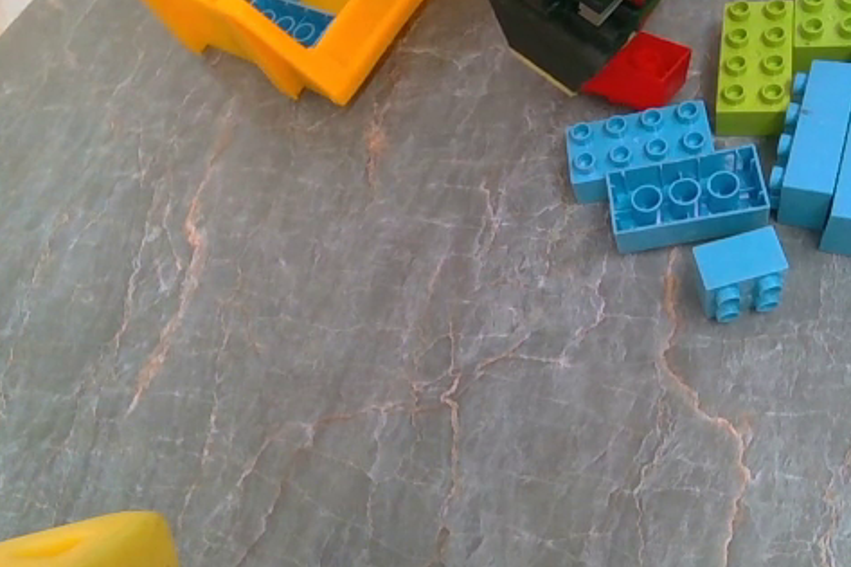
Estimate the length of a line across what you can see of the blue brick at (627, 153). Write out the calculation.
True size ~ 6.3 cm
Edges: (569, 166), (710, 137)
Apparent size = sqrt((710 - 569)**2 + (166 - 137)**2) = 144 px
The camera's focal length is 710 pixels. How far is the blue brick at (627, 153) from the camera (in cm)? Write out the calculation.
Depth = focal length * true size / apparent size = 710 * 6.3 / 144 = 31.1 cm
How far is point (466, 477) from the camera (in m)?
0.295
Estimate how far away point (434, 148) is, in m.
0.370
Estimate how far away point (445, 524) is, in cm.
28.9
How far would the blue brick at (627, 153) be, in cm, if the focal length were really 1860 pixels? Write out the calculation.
Depth = focal length * true size / apparent size = 1860 * 6.3 / 144 = 81.4 cm
